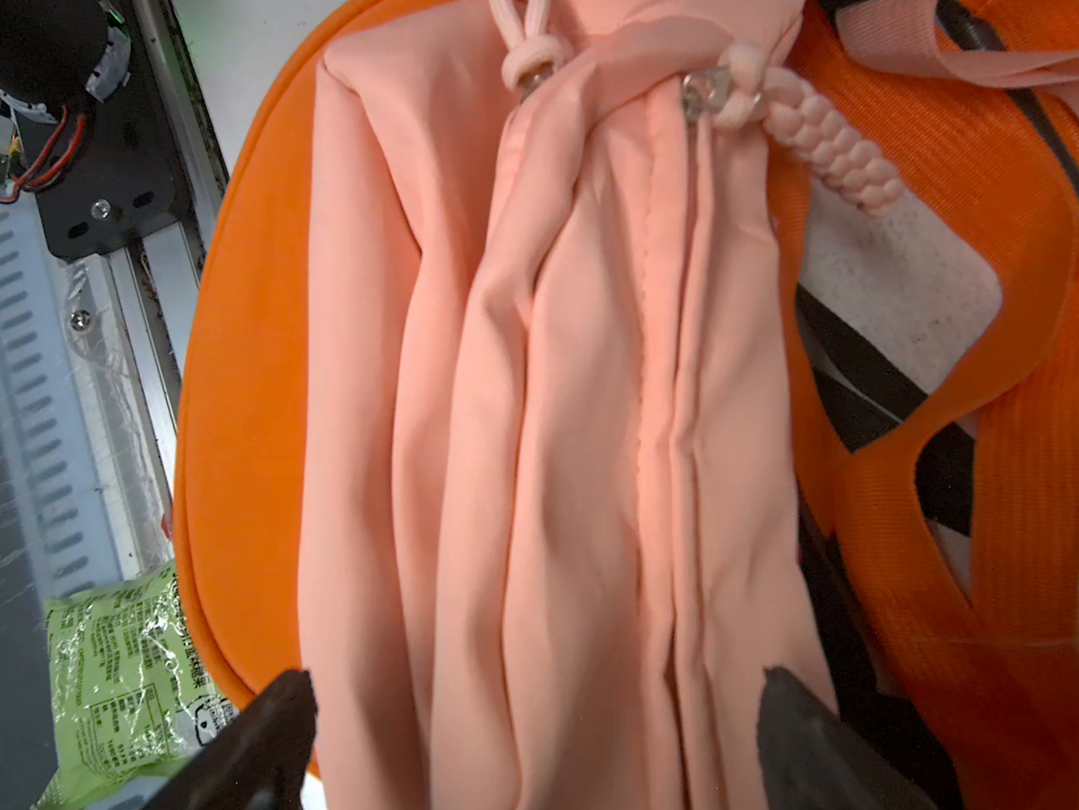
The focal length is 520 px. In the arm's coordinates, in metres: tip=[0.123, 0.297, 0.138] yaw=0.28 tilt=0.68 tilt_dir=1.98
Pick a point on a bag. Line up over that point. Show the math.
Bag: at (546, 335)
Where the gripper would land: (539, 686)
Error right in the image ≈ 0.001 m
Error up in the image ≈ 0.065 m
Image right, in the arm's axes = (cos(yaw), sin(yaw)) = (cos(0.28), sin(0.28)) = (0.961, 0.276)
Image up, in the arm's axes = (-sin(yaw), cos(yaw)) = (-0.276, 0.961)
Move = error right × image right + error up × image up = 0.001 × (0.961, 0.276) + 0.065 × (-0.276, 0.961) = (-0.017, 0.063) m
Goal = tip + move = (0.123, 0.297) + (-0.017, 0.063) = (0.106, 0.360) m
Length of the move = √((-0.017)² + 0.063²) = 0.065 m
Lined up before the move (within 0.02 m)? 0.065 ≥ 0.02, so no
